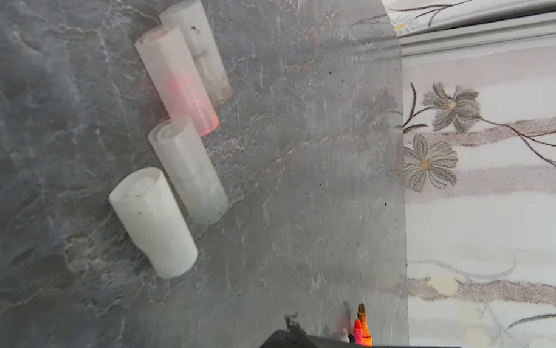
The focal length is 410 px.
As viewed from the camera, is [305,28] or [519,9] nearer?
[305,28]

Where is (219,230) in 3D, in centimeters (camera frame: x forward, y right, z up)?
(17.2, -2.5, -2.2)

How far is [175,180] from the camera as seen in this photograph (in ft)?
0.442

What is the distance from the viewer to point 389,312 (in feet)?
1.756

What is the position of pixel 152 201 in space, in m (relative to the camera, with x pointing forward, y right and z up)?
(0.114, -0.036, -0.007)

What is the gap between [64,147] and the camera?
10.2 centimetres

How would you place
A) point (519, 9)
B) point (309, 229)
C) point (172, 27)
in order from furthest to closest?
point (519, 9) → point (309, 229) → point (172, 27)

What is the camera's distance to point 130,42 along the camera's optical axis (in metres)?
0.125

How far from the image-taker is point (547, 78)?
2.304 ft

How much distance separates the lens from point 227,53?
0.589ft

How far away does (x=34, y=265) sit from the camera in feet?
0.312

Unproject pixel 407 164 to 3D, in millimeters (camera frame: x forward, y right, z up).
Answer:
(787, 241, 19)

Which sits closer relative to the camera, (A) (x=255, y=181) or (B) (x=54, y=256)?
(B) (x=54, y=256)

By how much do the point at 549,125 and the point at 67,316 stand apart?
2.576 ft

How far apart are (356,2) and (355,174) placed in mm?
163

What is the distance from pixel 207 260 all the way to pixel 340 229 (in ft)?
0.625

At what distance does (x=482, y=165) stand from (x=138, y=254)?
729 millimetres

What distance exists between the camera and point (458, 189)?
751 mm

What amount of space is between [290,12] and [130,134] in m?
0.161

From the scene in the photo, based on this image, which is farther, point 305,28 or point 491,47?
point 491,47

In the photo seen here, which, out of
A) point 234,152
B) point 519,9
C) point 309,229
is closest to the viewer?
point 234,152

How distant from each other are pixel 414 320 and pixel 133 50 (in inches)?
29.97

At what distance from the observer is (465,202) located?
746mm
